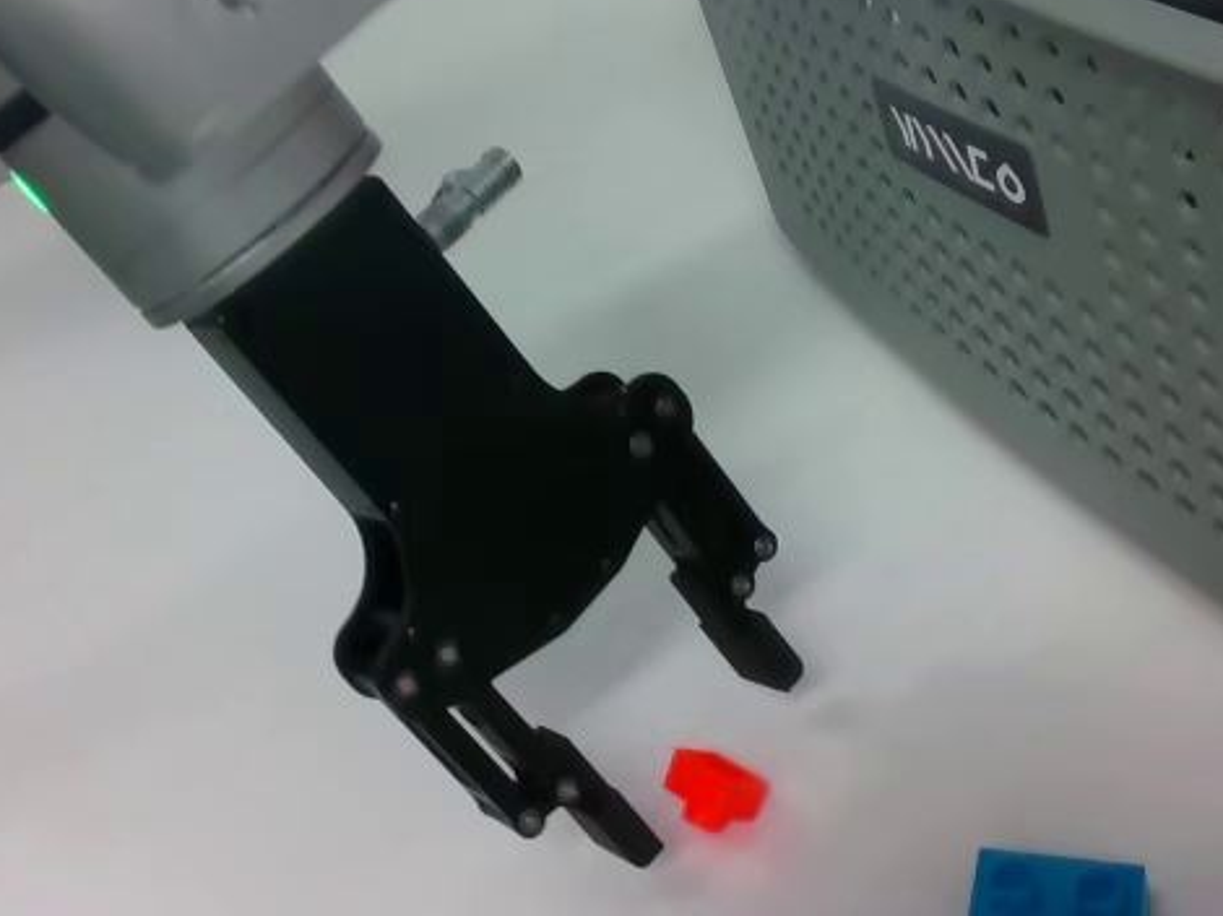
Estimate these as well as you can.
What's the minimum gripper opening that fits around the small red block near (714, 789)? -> About 22 mm.
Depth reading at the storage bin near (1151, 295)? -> About 289 mm from the camera.
